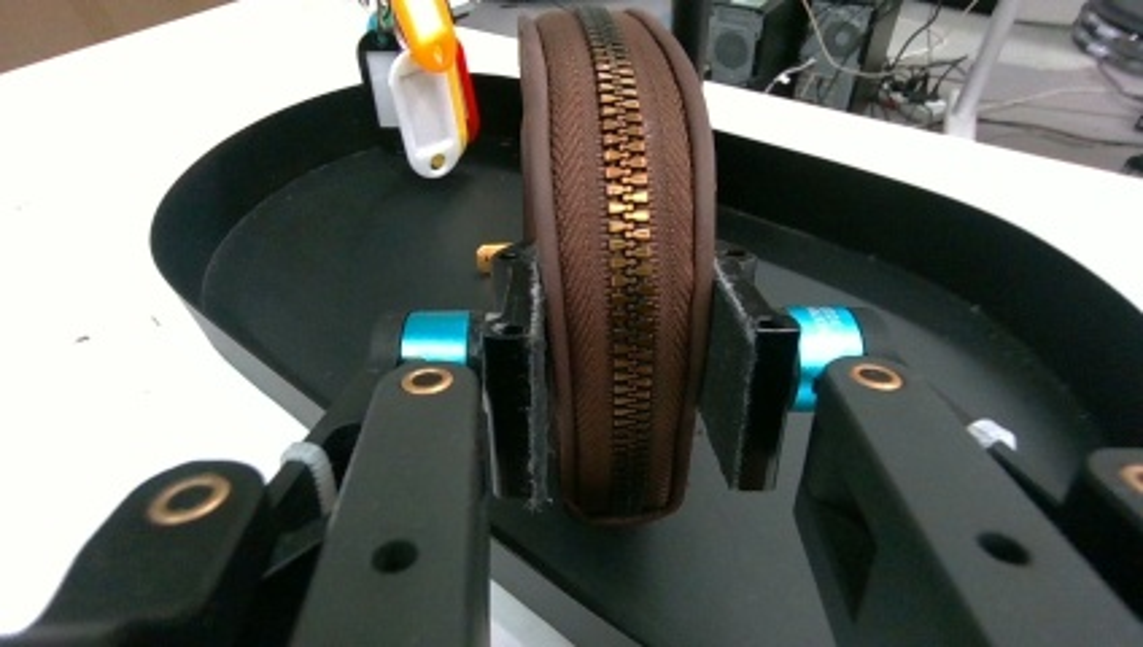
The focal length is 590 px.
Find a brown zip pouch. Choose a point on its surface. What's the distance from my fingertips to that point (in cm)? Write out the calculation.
Where the fingertips would meet: at (617, 357), depth ≈ 11.2 cm
Brown zip pouch: at (615, 125), depth ≈ 9.0 cm
Forward = object depth - fingertip depth = 9.0 - 11.2 = -2.2 cm
Right of the fingertips ≈ -0.2 cm
Down from the fingertips ≈ -3.7 cm
Straight-line distance = √(forward² + right² + down²) = √((-2.2)² + (-0.2)² + (-3.7)²) = 4.3 cm
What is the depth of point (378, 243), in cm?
21.7
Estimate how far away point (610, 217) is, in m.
0.089
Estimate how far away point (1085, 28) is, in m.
0.707
